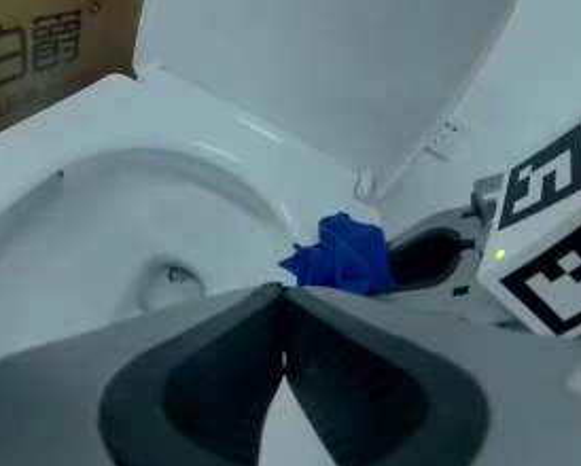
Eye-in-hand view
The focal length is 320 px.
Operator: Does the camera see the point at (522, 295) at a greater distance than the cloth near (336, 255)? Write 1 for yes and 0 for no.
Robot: 0
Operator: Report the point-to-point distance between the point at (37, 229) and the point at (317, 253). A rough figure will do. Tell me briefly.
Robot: Around 28 centimetres, point to point.
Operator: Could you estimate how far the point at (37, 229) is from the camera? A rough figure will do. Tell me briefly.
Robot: About 28 centimetres from the camera.
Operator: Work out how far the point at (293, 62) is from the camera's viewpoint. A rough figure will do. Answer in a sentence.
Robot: I'd say 31 centimetres.
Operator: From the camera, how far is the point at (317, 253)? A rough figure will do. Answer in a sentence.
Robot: I'd estimate 24 centimetres.
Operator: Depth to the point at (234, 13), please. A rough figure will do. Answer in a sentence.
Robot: Its depth is about 28 centimetres.
